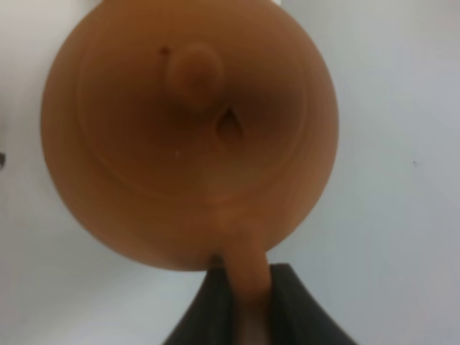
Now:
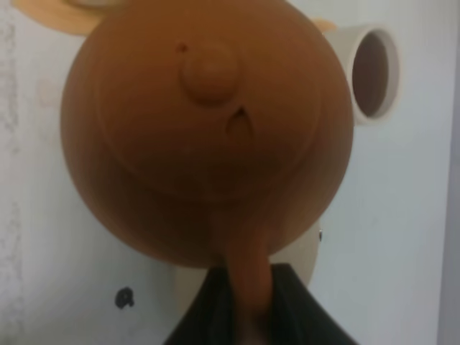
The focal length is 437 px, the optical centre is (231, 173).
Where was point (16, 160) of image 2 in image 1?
out of view
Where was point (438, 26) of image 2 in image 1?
out of view
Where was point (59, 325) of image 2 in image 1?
out of view
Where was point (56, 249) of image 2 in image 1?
out of view
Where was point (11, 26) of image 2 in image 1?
out of view
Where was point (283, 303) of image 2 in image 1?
on the gripper
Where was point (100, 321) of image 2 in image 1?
out of view
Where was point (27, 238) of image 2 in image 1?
out of view
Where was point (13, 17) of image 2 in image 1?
out of view
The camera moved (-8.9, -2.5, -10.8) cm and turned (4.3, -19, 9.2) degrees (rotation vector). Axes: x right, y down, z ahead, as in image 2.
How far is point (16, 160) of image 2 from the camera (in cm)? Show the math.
Same point in image 1: out of view, so can't triangulate
Depth ≈ 16.8 cm
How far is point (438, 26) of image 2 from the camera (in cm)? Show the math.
Same point in image 1: out of view, so can't triangulate
Depth ≈ 36.9 cm
